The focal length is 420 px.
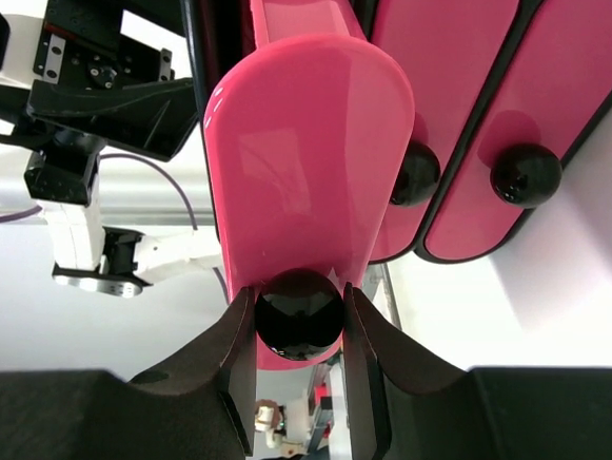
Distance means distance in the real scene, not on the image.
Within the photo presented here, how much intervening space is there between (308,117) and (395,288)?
0.426 metres

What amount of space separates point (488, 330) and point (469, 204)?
112 mm

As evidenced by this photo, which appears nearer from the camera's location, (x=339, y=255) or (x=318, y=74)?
(x=318, y=74)

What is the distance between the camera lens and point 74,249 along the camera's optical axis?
0.540 meters

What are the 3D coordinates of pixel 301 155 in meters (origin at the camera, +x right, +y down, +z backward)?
(-0.001, -0.018, -0.102)

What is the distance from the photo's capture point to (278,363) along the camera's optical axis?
159 mm

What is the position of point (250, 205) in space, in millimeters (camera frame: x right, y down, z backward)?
(-15, -7, -114)

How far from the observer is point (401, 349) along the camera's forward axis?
8.8 cm

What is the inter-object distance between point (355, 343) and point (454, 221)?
0.538 ft

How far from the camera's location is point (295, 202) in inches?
4.49

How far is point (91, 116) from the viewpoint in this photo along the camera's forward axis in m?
0.278

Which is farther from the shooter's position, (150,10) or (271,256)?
(150,10)

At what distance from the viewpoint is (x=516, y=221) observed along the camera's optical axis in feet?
0.795

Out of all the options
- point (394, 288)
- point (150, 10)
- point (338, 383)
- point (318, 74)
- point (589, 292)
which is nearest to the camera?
point (318, 74)

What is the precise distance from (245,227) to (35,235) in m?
1.142

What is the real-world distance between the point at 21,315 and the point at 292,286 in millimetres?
1451

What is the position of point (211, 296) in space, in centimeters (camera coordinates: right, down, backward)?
(-29.9, 21.1, -130.8)

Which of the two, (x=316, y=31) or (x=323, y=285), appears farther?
(x=323, y=285)

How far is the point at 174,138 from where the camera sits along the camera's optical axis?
1.024 feet

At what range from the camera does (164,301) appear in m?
1.300

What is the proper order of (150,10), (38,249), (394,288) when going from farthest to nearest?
(38,249) > (394,288) > (150,10)

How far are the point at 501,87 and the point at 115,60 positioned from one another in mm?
291

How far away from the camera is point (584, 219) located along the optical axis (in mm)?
201
